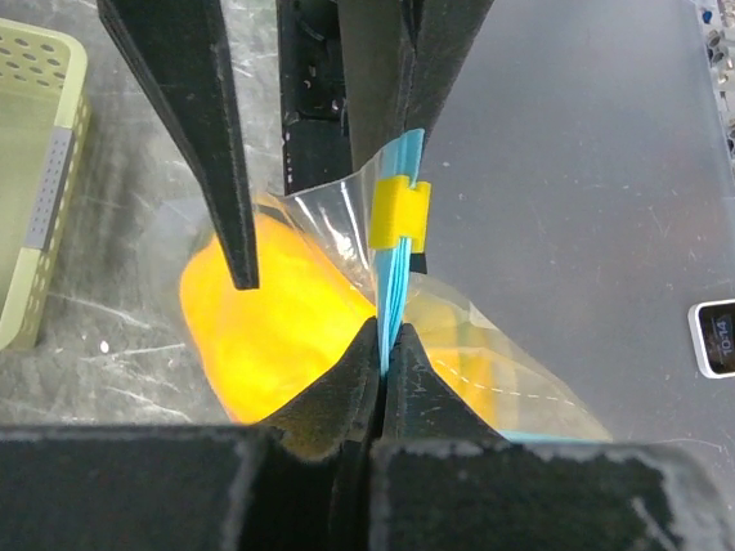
Input: I need the actual distance from the teal zipper at x=394, y=282 to pixel x=139, y=316, not the on-screen one. I need it in inches.
Output: 14.0
Input: distance camera the teal zipper at x=394, y=282
I need it in inches.
Output: 4.6
Input: Please report the distance between the lens and pixel x=720, y=37. I need it in inches.
Output: 24.6
Input: How distant is pixel x=664, y=412 from pixel x=577, y=277 (inches)?
Output: 6.1
Input: what is distance of pixel x=258, y=110 to the camera
I need it in inches.
Output: 19.0
Input: How far does pixel x=106, y=98 sit from pixel x=720, y=37 (inches)?
Output: 26.4
